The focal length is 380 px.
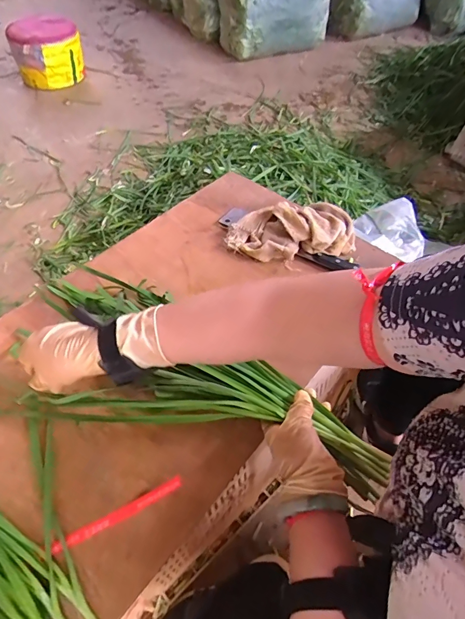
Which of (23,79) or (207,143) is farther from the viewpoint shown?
(23,79)

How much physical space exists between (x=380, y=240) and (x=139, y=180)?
3.135ft

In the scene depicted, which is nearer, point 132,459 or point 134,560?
point 134,560

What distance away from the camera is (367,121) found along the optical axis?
216.4 centimetres

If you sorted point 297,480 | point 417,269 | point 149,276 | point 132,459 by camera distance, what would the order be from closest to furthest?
point 417,269, point 297,480, point 132,459, point 149,276

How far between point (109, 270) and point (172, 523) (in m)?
0.402

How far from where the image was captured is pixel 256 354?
373 mm

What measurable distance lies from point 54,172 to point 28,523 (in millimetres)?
1415

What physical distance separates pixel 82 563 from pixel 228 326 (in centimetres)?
27.9

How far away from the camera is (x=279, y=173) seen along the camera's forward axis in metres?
1.271

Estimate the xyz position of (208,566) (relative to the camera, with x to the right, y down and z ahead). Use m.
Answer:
(-0.044, 0.466, 0.688)

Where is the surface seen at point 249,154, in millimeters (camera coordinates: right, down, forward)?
(61, -556, 1363)

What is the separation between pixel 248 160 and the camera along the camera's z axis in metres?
1.329

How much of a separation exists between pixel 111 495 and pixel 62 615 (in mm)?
106

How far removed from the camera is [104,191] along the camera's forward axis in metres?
1.433

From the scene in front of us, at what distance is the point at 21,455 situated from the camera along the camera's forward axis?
44.3cm

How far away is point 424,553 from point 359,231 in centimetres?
90.1

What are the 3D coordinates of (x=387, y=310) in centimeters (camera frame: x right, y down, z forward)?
(11.1, 0.1, 27.1)

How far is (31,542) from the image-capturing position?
1.266 feet

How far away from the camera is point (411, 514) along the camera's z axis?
275 millimetres

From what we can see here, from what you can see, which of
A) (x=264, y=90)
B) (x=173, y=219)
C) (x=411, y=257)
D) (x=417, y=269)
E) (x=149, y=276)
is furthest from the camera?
(x=264, y=90)

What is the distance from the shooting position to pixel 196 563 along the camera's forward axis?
27.40 inches

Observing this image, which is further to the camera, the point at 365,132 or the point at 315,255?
the point at 365,132
